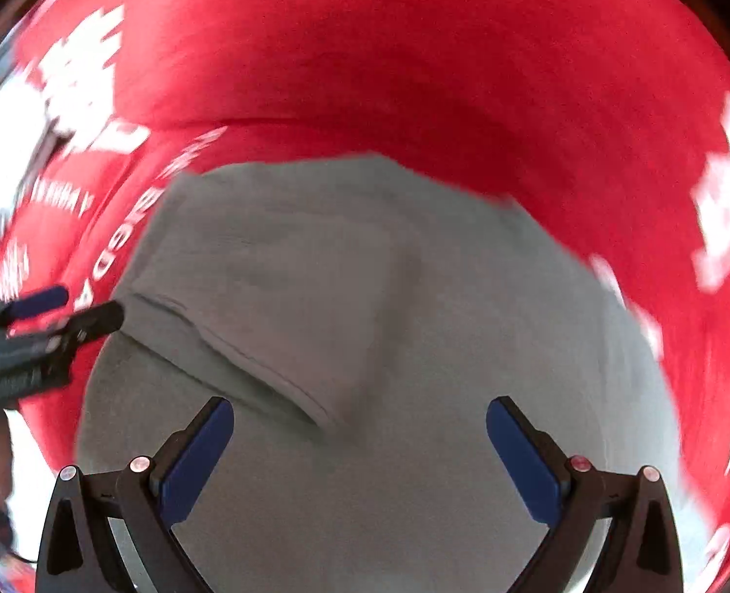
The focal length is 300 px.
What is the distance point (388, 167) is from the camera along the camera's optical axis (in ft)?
0.743

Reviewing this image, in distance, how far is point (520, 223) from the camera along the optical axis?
209mm

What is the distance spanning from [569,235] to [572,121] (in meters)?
0.105

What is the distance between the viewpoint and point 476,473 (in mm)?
133

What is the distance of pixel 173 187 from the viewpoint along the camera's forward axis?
214mm

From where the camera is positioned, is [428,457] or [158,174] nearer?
[428,457]

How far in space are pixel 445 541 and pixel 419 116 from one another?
0.264m

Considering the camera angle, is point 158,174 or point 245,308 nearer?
point 245,308

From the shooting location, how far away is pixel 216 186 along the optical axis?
0.214m

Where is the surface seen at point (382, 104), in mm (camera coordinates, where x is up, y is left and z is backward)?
(138, -13, -183)

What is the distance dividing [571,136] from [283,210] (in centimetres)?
20.4

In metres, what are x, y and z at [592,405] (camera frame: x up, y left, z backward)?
(-0.073, -0.159, -0.153)

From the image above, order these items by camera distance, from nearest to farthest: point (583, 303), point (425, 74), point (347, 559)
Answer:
point (347, 559) → point (425, 74) → point (583, 303)

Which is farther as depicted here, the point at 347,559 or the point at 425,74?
the point at 425,74

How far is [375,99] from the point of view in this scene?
7.14 inches

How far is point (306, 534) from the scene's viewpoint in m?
0.119

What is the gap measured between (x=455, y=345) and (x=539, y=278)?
0.089 metres

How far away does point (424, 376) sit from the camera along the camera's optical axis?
161mm

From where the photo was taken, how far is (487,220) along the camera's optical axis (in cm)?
20.8

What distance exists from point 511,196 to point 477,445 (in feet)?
0.610

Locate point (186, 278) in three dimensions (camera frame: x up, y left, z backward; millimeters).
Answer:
(14, 118, -174)

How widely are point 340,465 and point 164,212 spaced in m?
0.231

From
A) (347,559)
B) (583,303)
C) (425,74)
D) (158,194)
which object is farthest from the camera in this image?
(158,194)
